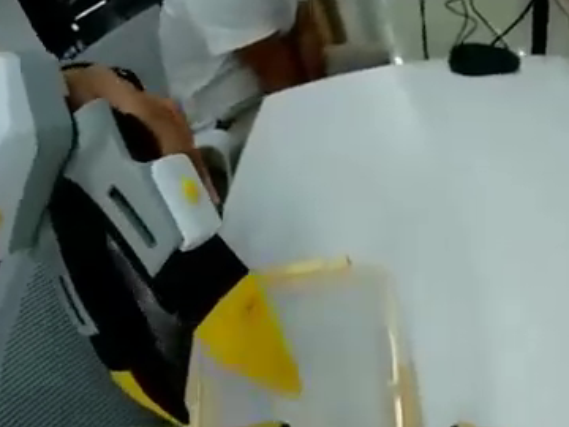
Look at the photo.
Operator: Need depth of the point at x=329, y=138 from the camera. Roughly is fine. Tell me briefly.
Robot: That's 15 inches.
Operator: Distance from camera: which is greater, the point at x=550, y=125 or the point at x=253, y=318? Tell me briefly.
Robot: The point at x=550, y=125 is the more distant one.
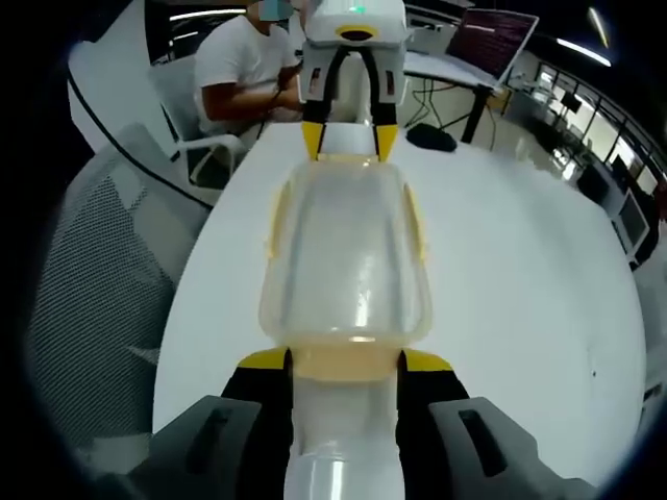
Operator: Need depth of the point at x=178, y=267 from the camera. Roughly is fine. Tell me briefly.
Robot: That's 9 inches.
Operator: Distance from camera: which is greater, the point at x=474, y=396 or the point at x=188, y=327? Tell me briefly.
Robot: The point at x=188, y=327 is the more distant one.
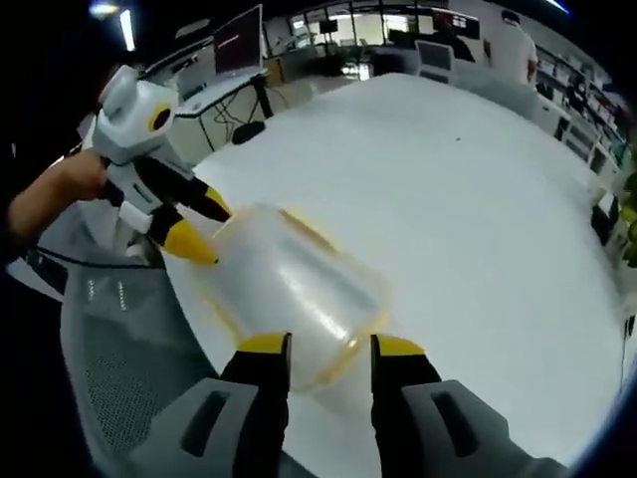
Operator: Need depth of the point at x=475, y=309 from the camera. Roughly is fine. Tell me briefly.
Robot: That's 7 inches.
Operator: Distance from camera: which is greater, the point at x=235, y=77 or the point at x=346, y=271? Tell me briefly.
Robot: The point at x=235, y=77 is the more distant one.
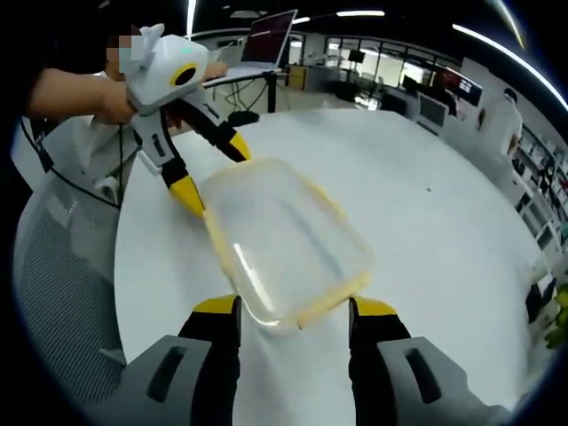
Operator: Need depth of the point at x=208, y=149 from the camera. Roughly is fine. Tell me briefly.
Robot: That's 15 inches.
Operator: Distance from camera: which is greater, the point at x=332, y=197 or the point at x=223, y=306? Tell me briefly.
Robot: The point at x=332, y=197 is the more distant one.
